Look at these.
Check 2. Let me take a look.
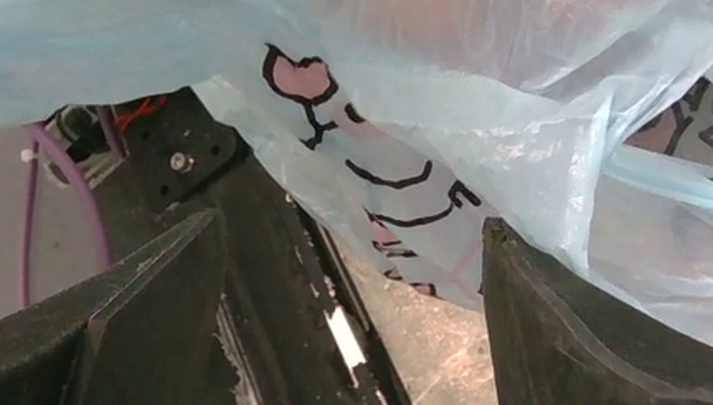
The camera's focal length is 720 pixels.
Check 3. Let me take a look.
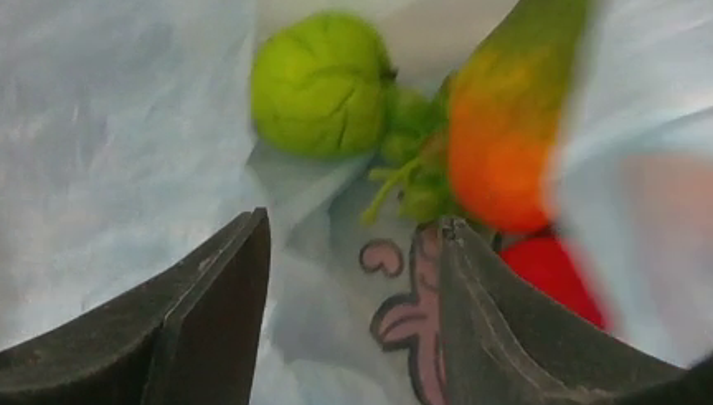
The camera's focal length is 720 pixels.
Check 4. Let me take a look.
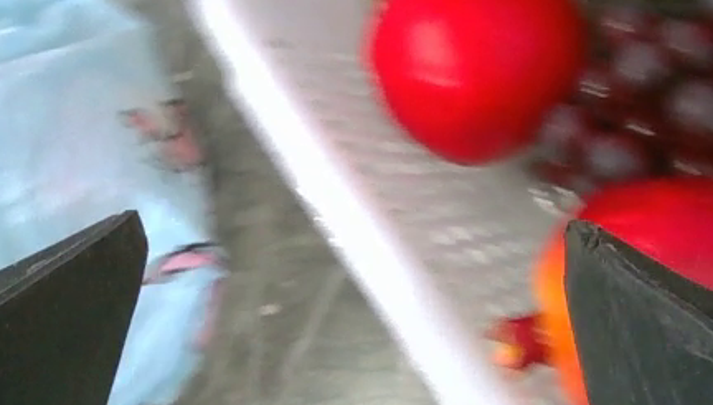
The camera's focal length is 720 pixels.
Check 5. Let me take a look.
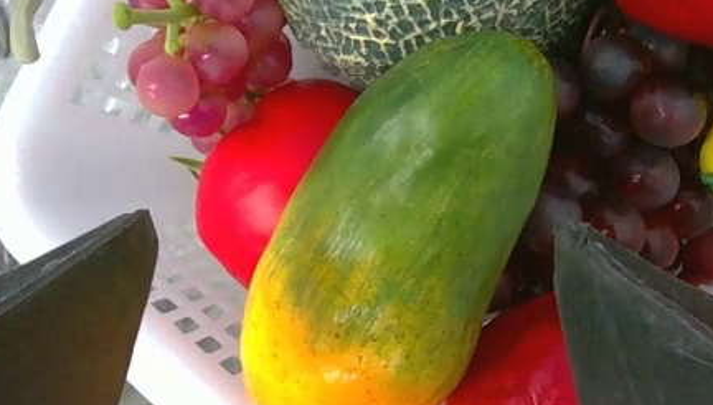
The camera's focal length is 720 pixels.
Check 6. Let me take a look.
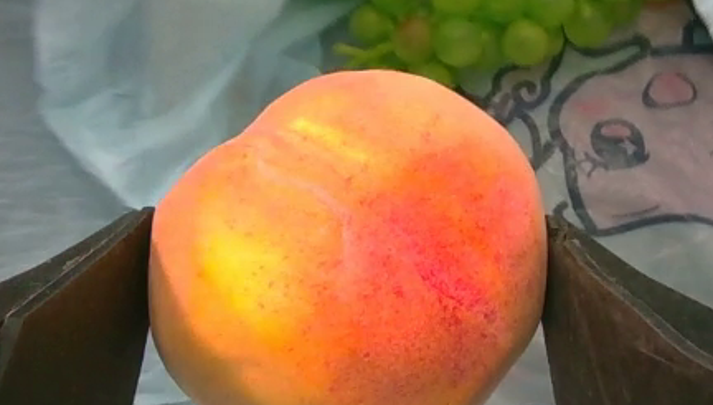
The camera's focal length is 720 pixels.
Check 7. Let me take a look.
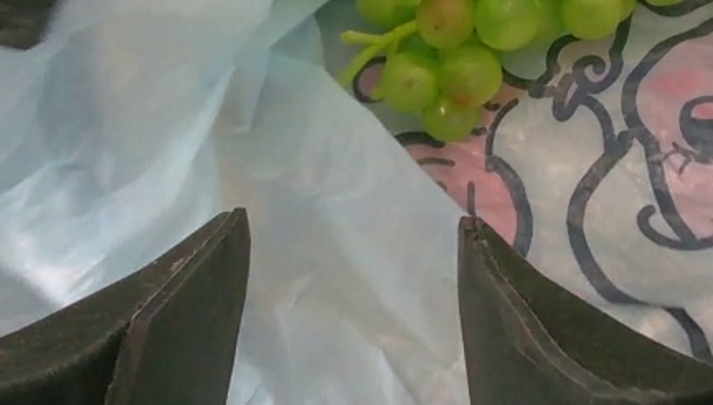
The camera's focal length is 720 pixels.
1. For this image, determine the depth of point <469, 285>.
12.4 cm
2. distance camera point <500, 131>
23.4 cm
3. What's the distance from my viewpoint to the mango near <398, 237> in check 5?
16.1 cm
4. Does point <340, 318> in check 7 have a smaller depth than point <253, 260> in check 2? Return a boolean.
True
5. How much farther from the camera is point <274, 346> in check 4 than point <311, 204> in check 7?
14.6 cm
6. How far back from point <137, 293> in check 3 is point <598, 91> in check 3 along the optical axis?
5.7 cm
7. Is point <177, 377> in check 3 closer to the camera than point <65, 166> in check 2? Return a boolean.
True
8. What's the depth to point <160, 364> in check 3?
8.0 cm
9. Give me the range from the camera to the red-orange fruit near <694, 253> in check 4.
17.5 cm
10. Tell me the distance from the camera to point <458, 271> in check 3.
11.6 cm
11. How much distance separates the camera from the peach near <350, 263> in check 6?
11.3 cm
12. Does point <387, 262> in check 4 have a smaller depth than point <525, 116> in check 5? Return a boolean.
False
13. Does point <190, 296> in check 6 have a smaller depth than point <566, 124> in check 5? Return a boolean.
True
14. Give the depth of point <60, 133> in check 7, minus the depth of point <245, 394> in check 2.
-19.8 cm
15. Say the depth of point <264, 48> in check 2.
15.7 cm
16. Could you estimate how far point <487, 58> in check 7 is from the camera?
21.2 cm
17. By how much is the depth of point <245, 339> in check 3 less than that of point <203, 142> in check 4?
26.9 cm
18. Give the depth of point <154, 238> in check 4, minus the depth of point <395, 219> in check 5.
8.2 cm
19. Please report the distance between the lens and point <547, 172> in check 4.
25.0 cm
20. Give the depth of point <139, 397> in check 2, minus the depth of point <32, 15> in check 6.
-9.8 cm
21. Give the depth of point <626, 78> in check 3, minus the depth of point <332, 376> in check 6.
4.9 cm
